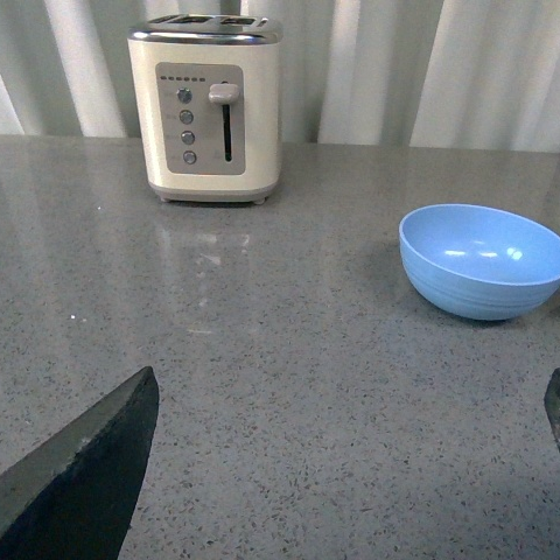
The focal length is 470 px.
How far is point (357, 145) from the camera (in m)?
0.779
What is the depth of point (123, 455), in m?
0.083
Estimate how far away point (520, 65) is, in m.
0.721
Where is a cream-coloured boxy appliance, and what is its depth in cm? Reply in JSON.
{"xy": [207, 70], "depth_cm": 45.0}
